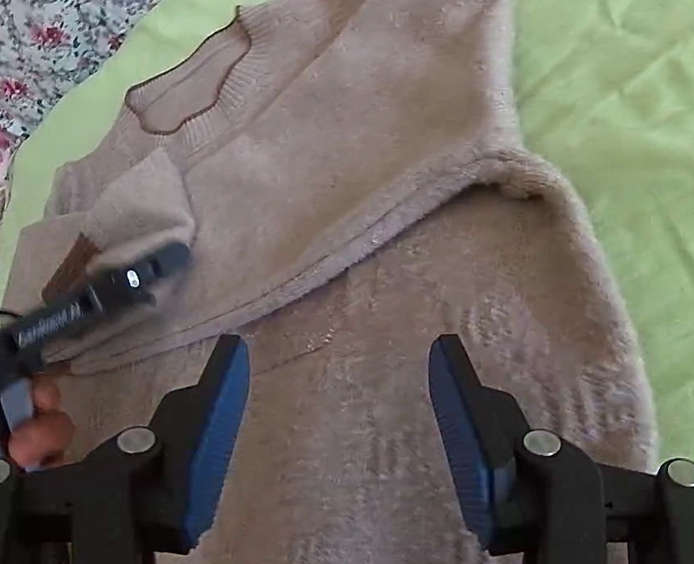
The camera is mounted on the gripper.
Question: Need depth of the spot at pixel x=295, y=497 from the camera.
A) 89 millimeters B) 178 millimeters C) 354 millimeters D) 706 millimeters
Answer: B)

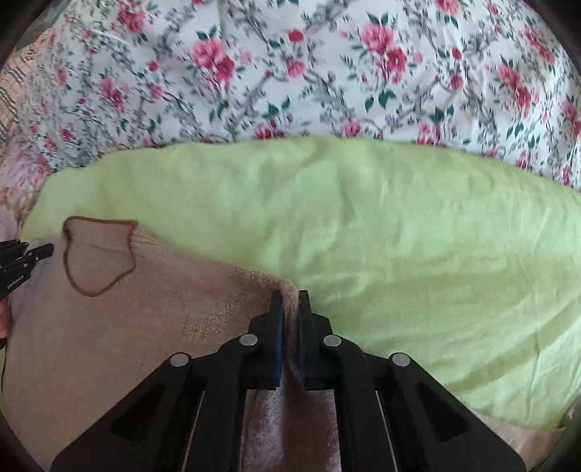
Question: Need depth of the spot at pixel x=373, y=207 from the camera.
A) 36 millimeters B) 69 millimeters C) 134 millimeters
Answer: C)

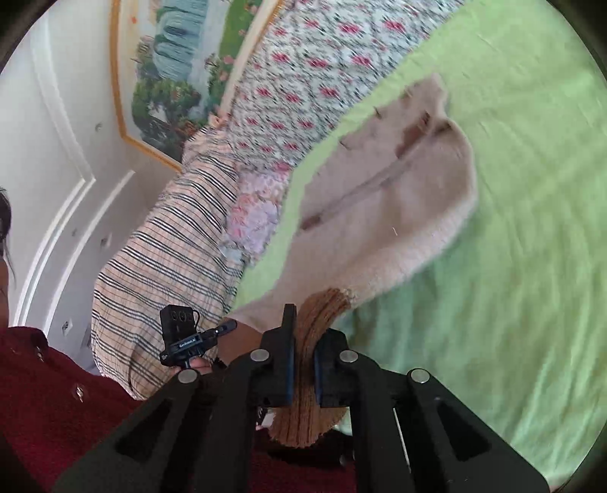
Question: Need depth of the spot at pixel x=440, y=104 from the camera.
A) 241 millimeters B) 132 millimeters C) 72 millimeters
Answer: A)

